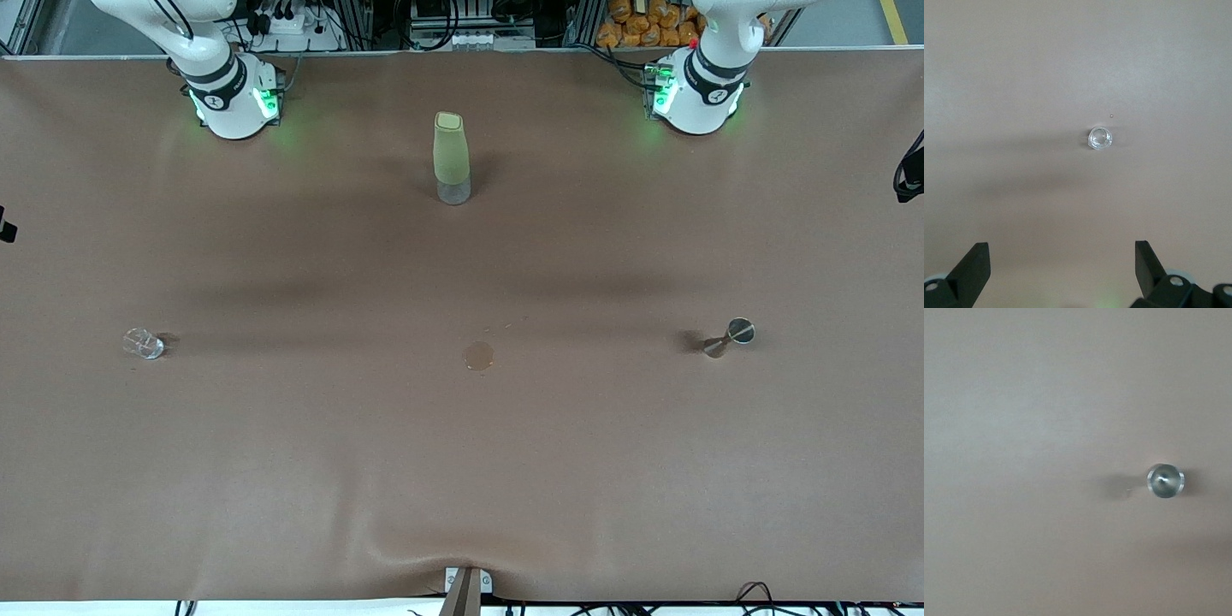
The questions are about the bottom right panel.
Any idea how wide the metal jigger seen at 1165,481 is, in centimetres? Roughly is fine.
6 cm

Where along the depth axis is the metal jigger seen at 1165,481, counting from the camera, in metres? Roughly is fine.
0.63 m

